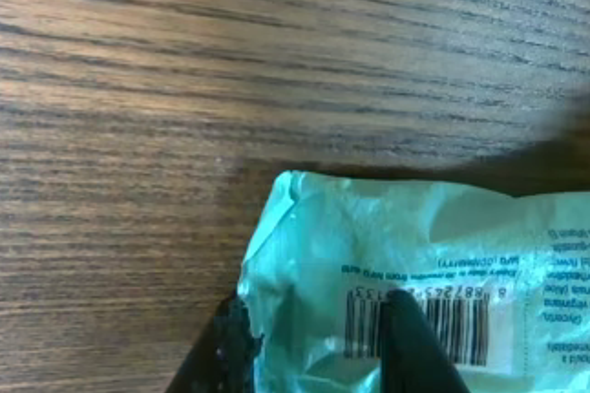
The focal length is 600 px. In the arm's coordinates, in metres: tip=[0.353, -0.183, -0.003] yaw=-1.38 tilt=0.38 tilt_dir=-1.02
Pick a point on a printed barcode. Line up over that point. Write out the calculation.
Printed barcode: at (468, 326)
Going straight down, the gripper lands at: (327, 329)
Gap right in the picture: about 0.022 m
Gap up in the picture: about -0.001 m
Picture right, in the arm's axes = (cos(yaw), sin(yaw)) = (cos(-1.38), sin(-1.38)) = (0.190, -0.982)
Picture up, in the arm's axes = (-sin(yaw), cos(yaw)) = (0.982, 0.190)
Move = gap right * picture right + gap up * picture up = 0.022 * (0.190, -0.982) + (-0.001) * (0.982, 0.190) = (0.003, -0.022) m
Target = tip + move = (0.353, -0.183) + (0.003, -0.022) = (0.356, -0.205) m
Distance to move = sqrt(0.003^2 + (-0.022)^2) = 0.022 m
Lined up before the move (within 0.02 m)? 0.022 >= 0.02, so no
